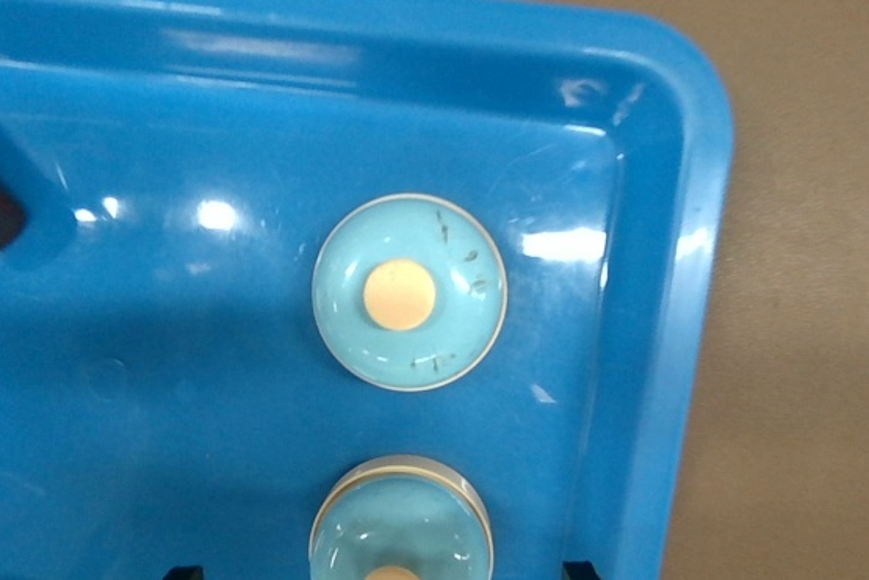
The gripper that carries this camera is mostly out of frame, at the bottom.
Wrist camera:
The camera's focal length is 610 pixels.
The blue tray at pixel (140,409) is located 115 millimeters from the end effector's fingertips.
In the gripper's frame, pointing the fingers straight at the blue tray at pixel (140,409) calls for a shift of 92 millimeters left and 32 millimeters up.
